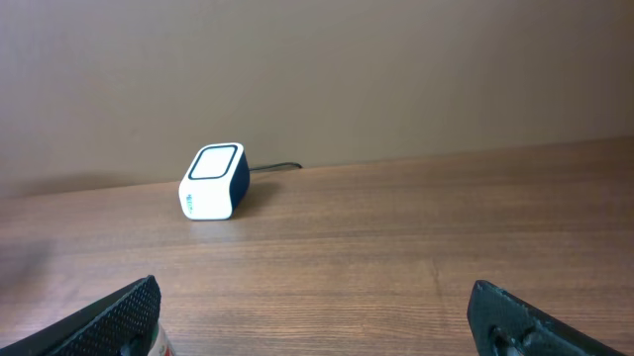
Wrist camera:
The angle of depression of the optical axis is 26 degrees.
